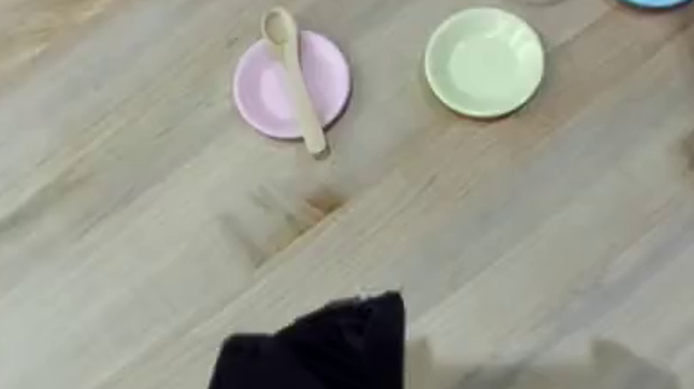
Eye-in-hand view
(1) How far back from the lens is the yellow plate @ (x=485, y=47)?
Solution: 17.6 inches
(2) will need to grip the yellow plate @ (x=485, y=47), how wide is it
Solution: 3.1 inches
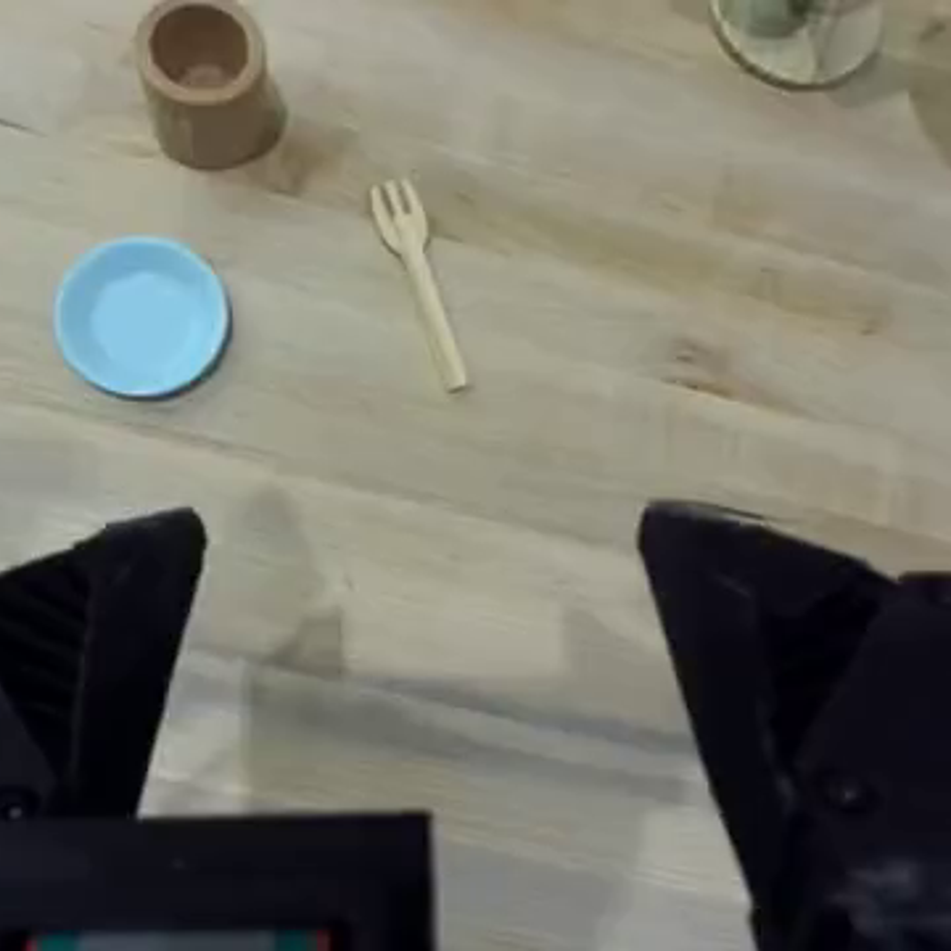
(3) How far back from the lens is the blue plate?
Solution: 18.0 inches
(4) will need to grip the blue plate, how wide is it
Solution: 3.1 inches
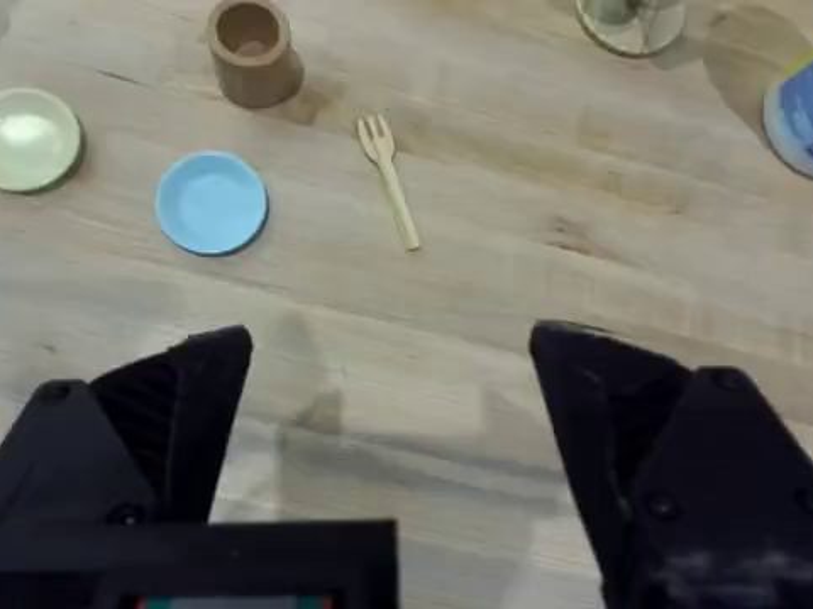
(5) How far back from the lens is the blue plate?
Solution: 18.0 inches
